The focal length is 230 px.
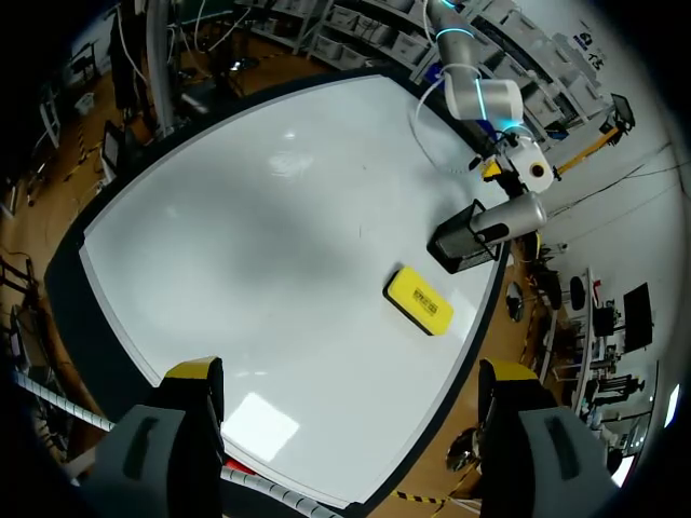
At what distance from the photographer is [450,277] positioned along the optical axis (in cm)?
36.9

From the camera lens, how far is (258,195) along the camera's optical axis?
0.285 meters

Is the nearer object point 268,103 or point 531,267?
point 268,103

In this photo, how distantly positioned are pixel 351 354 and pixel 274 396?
0.108 meters

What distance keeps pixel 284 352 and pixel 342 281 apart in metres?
0.116

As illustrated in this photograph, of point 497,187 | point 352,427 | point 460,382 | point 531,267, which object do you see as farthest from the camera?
point 531,267

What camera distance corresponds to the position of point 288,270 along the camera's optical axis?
0.272 metres

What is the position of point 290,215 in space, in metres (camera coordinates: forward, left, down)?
(0.294, 0.081, -0.066)

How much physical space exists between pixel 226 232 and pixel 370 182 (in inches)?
9.42

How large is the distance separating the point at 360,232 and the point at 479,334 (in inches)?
11.49

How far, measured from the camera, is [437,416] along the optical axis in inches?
11.31

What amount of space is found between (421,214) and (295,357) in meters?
0.309

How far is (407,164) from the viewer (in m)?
0.417

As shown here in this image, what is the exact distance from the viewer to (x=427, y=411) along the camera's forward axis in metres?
0.280

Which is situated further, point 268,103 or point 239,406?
point 268,103

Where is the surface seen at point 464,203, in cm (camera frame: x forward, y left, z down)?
(45.3, -25.4, -13.6)

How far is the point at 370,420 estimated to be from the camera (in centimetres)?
24.9

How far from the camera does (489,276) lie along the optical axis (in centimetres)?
41.5

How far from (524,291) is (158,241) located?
8.442 feet

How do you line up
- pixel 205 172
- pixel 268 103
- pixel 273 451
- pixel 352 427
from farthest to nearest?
pixel 268 103
pixel 205 172
pixel 352 427
pixel 273 451

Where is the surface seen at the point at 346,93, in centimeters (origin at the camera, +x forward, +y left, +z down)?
(43.4, 1.2, -40.9)

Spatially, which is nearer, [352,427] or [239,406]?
[239,406]

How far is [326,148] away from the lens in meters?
0.353
